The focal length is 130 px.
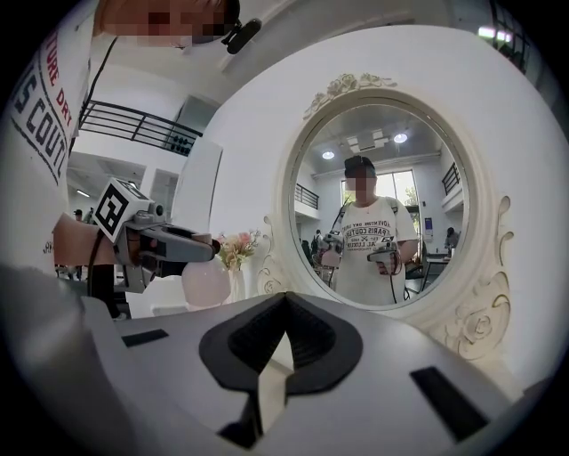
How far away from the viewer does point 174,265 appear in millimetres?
178

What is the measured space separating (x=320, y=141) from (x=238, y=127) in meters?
0.844

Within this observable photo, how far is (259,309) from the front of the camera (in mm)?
75

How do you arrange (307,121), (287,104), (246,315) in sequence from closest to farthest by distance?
(246,315) → (307,121) → (287,104)

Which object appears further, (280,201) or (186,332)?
(280,201)

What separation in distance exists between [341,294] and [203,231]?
104.9cm

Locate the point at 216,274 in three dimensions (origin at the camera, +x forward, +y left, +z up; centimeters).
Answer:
(17.6, 10.0, -7.0)

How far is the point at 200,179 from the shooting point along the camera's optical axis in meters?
0.951

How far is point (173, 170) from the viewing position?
2370 mm

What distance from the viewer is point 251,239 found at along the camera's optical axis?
0.457 meters

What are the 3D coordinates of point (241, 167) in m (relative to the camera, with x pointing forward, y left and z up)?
(0.699, 0.248, 0.328)

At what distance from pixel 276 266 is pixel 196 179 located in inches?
39.27

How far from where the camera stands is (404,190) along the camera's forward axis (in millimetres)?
248

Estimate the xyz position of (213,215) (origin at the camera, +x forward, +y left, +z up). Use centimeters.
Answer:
(94.0, 54.1, 8.5)

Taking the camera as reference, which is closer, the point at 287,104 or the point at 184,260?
the point at 184,260

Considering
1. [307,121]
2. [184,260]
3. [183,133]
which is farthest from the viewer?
[183,133]

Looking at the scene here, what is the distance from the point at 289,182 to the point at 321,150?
0.147m

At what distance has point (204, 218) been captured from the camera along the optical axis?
0.984 m

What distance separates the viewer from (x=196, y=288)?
0.160 metres

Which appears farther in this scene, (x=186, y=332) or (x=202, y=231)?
(x=202, y=231)

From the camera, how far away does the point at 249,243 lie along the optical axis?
17.87 inches

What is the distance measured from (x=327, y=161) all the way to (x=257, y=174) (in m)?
0.314

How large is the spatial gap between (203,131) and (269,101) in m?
3.714
